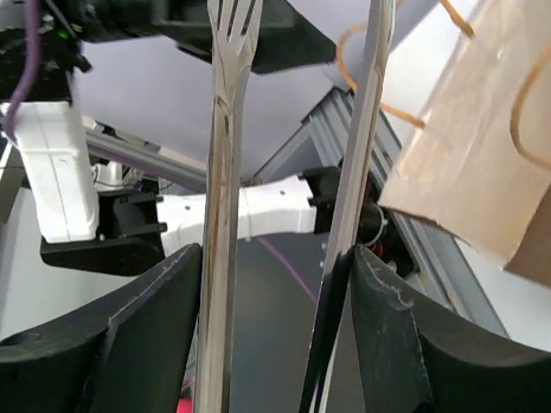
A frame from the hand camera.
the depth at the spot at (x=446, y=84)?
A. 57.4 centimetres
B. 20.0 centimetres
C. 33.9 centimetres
C
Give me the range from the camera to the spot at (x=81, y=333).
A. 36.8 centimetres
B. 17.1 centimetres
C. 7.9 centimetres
C
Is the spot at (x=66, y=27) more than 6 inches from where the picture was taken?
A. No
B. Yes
B
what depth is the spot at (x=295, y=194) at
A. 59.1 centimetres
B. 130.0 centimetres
A
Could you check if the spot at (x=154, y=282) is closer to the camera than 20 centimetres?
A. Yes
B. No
A
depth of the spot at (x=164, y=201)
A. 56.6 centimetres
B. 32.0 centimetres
A
